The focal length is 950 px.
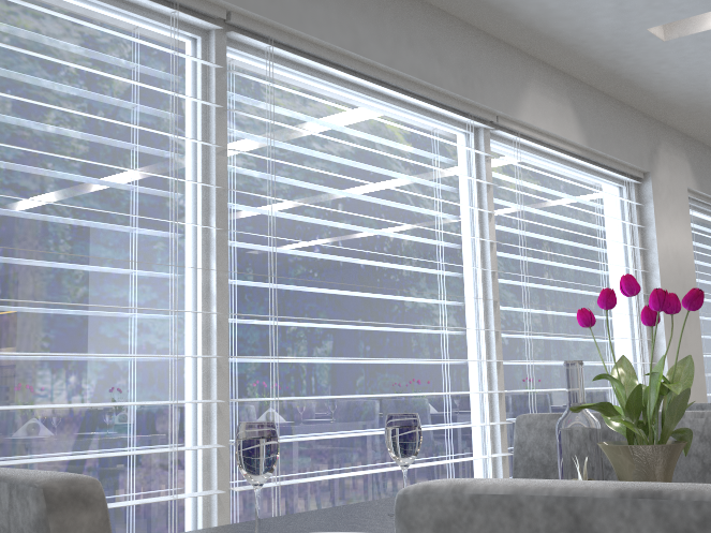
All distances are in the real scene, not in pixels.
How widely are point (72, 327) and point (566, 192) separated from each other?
3.35 m

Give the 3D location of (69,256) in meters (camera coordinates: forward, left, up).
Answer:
(2.79, 0.84, 0.03)

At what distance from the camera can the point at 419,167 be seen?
14.0 feet

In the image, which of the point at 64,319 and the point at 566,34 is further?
the point at 566,34

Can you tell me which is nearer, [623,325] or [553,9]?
[553,9]

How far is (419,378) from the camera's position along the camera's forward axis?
408 cm

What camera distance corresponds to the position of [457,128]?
4.49 metres

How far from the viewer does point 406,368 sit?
13.2 ft

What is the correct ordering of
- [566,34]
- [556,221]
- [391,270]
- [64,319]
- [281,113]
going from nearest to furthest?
[64,319] → [281,113] → [391,270] → [566,34] → [556,221]

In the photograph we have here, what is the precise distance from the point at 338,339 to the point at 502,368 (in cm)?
110

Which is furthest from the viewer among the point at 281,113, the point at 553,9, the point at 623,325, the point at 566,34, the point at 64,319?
the point at 623,325

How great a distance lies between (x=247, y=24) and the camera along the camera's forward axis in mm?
3296

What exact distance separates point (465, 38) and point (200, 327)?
2054mm

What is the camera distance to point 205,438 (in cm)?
307

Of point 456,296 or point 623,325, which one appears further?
point 623,325

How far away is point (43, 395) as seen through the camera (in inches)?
105

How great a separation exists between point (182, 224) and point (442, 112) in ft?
5.29

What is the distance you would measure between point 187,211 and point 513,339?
7.00 feet

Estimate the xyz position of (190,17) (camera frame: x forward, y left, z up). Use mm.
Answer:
(3120, 550, 828)

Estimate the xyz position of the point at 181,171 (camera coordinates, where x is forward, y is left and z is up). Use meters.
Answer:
(3.16, 0.58, 0.32)

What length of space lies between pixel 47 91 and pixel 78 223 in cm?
40

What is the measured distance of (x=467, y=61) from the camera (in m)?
4.35

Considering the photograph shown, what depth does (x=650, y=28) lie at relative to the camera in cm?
460
